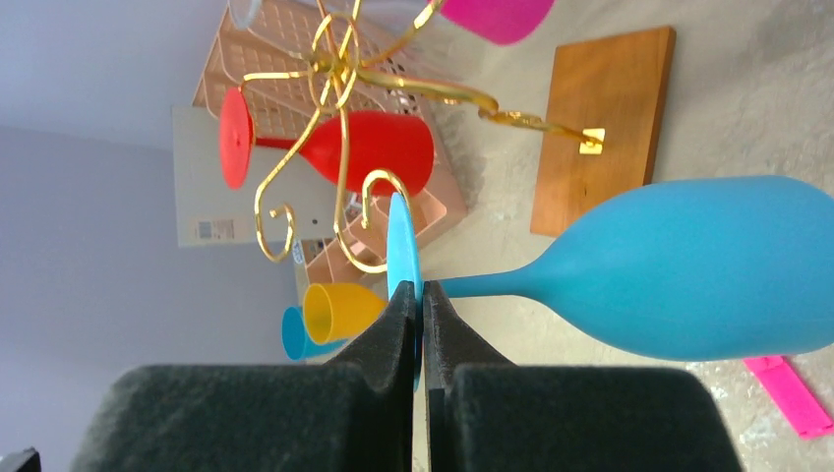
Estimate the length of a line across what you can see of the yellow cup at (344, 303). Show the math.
Real span ≈ 7.4 cm
Opposite edges: (344, 283), (344, 338)
Apparent span = 338 - 283 = 55 px
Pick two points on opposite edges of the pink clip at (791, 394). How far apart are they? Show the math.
Real span ≈ 2.5 cm
Opposite edges: (777, 405), (804, 385)
Apparent span = √((804 - 777)² + (405 - 385)²) = 34 px
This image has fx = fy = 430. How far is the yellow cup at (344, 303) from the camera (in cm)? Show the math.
Distance = focal length × real span / apparent span = 430 × 7.4 / 55 = 57.9 cm
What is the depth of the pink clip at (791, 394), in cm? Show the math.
Distance = focal length × real span / apparent span = 430 × 2.5 / 34 = 31.6 cm
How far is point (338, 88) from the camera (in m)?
0.257
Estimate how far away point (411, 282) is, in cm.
13.7
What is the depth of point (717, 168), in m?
0.377
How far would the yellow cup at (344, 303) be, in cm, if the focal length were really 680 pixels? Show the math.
Distance = focal length × real span / apparent span = 680 × 7.4 / 55 = 91.5 cm
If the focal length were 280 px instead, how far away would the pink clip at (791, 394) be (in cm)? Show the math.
Distance = focal length × real span / apparent span = 280 × 2.5 / 34 = 20.6 cm
